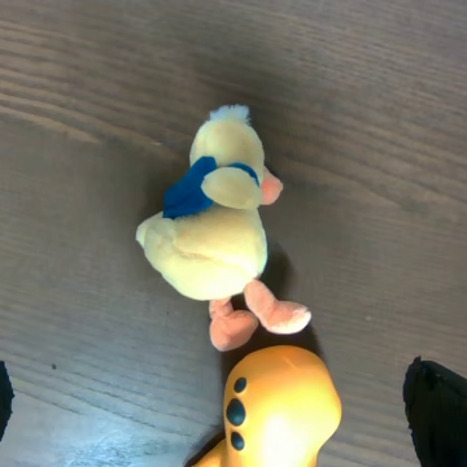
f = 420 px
the duck seen at (206, 227) L-R distance from jaws - Right by 0.3 cm
TCP to the duck seen at (206, 227) along tool axis - 13.9 cm
